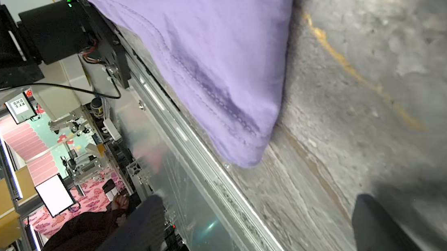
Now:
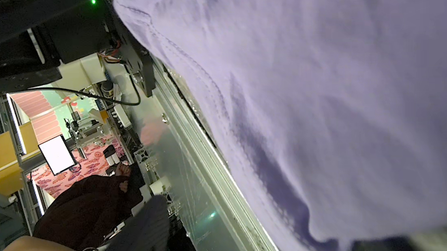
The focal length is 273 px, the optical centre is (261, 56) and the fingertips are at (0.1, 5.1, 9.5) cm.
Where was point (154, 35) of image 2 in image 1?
[110, 5]
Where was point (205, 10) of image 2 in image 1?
out of view
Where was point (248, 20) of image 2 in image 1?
out of view
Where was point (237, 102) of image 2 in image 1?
[172, 34]
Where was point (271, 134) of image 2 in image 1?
[197, 47]
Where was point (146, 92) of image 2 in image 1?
[122, 83]
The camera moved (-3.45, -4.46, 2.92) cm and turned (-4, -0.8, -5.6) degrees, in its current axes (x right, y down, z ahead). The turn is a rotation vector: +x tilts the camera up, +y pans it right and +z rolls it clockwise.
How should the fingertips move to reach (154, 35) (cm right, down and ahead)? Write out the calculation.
Same point in image 1: (110, 5)
Lens distortion: small
With the camera's turn undone = (110, 5) rotated by (4, 0.8, 5.6) degrees = (119, -29)
Parallax in y = -29 - 35 = -64 px
Pixels from centre = -29 - 56 = -85 px
Depth = (focal length * move down - pixels from centre * move ahead) / parallax = (273 * (-4.46) - (-85) * 2.92) / (-64) = (-1217.58 - (-248.2)) / (-64) = -969.38 / (-64) = 15.1 cm
Right of the camera = (x - centre x) * depth / focal length = (154 - 261) * 15.1 / 273 = -5.9 cm
Down from the camera = (y - centre y) * depth / focal length = (35 - 56) * 15.1 / 273 = -1.2 cm
Offset = (right, down, depth) - fingertips = (-5.9, -1.2, 15.1) - (0.1, 5.1, 9.5) = (-6.0, -6.3, 5.6) cm
Between the fingers? no
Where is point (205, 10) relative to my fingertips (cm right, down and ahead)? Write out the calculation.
Same point in image 1: out of view, so can't triangulate
Depth ≈ 9.9 cm
Right of the camera = (x - centre x) * depth / focal length = (205 - 261) * 9.9 / 273 = -2.0 cm
Down from the camera = (y - centre y) * depth / focal length = (10 - 56) * 9.9 / 273 = -1.7 cm
Offset = (right, down, depth) - fingertips = (-2.0, -1.7, 9.9) - (0.1, 5.1, 9.5) = (-2.1, -6.8, 0.4) cm
Between the fingers? no
